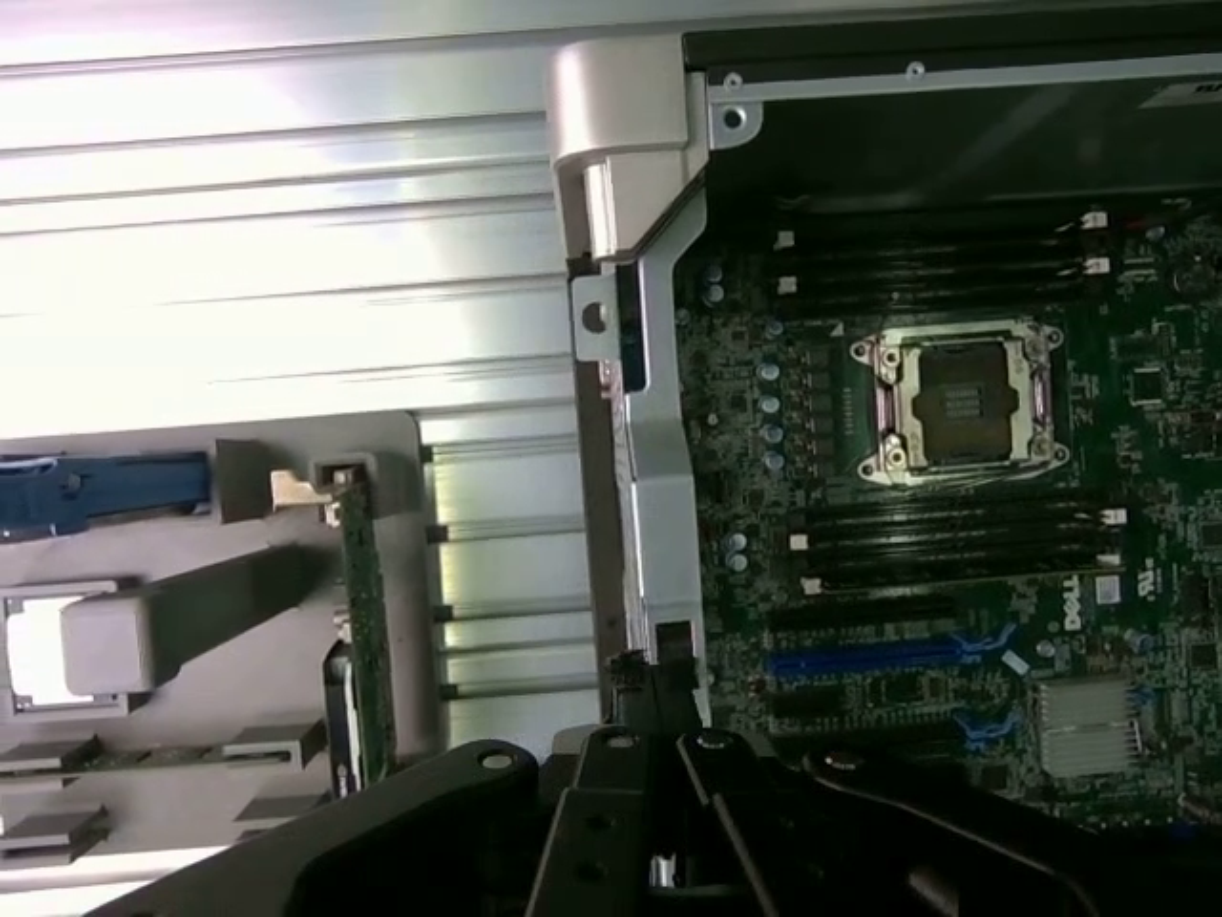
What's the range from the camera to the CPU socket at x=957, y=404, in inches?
~13.7 in
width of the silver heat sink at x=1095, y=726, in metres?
~0.046 m
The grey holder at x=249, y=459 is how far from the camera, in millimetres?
~348 mm
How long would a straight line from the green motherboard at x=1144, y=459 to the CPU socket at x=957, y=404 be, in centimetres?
~9.6 cm
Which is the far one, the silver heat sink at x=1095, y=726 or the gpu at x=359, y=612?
the silver heat sink
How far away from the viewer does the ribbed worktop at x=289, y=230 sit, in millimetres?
~363 mm
